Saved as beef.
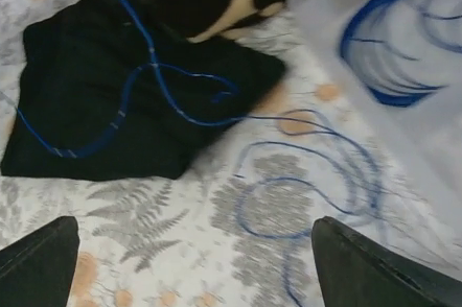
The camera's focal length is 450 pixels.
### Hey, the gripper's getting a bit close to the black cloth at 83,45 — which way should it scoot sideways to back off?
Right.

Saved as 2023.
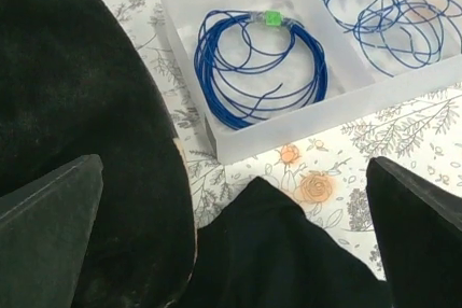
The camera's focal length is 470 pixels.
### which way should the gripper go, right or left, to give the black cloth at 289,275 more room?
Left.

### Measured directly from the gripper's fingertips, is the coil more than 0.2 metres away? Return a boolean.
True

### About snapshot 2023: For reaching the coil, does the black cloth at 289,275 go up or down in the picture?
Up.

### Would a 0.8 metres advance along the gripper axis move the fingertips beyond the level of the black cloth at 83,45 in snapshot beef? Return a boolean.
True

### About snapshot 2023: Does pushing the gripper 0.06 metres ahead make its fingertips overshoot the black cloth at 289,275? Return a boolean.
True

